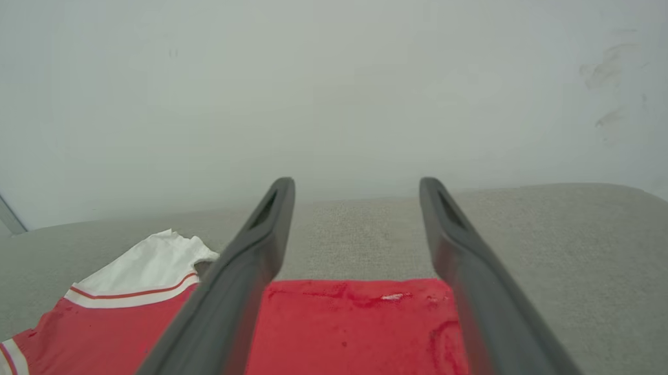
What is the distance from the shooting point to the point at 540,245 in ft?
1.038

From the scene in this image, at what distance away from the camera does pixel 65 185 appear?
31.09 inches

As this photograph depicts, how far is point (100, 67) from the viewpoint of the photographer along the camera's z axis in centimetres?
61.2

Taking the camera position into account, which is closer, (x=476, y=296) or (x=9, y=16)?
(x=476, y=296)

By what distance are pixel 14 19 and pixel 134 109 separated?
0.275 meters

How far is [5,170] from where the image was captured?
805 millimetres

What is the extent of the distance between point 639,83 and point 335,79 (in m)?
0.506

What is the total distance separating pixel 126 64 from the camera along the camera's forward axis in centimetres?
60.0

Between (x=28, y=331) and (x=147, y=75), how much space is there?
0.451 m

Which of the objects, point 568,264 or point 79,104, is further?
point 79,104

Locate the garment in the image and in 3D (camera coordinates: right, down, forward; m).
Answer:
(354, 340), at (0.017, 0.122, 0.260)

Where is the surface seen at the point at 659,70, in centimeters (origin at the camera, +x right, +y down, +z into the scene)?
(52.8, -18.8, 45.4)

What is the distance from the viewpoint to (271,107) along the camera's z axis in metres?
0.593

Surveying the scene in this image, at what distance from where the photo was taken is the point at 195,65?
0.577 meters

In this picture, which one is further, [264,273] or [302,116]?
[302,116]

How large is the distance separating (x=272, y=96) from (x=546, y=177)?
0.537m

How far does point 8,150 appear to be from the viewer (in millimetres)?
767

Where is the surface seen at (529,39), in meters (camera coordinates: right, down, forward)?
(0.309, -0.235, 0.467)
